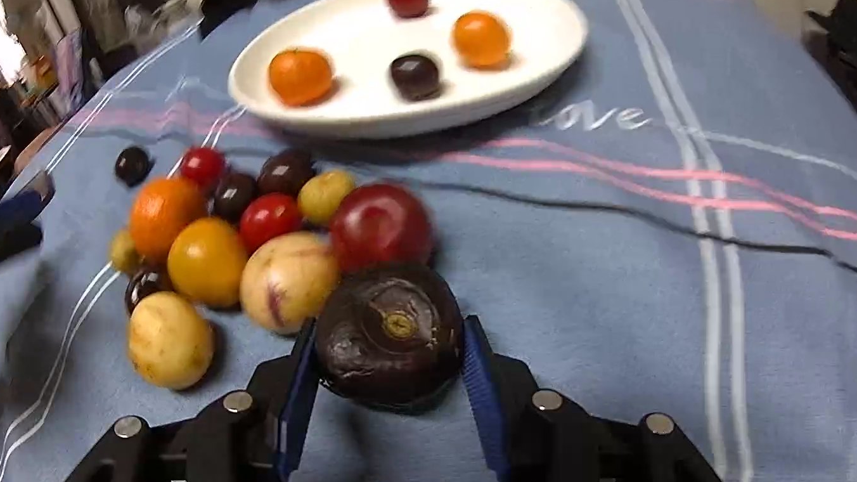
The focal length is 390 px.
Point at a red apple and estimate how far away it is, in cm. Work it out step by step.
Pixel: (382, 227)
Edges: (329, 232), (429, 219)
Apparent size = sqrt((429 - 329)**2 + (232 - 219)**2) = 101 px
Physical size ~ 3.7 cm
Depth = focal length * physical size / apparent size = 390 * 3.7 / 101 = 14.3 cm
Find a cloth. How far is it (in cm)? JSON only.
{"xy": [622, 322], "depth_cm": 11.8}
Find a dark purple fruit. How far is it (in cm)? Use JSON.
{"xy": [390, 335], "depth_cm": 10.4}
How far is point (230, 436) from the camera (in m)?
0.062
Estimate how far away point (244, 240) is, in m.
0.162
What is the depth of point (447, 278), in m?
0.148
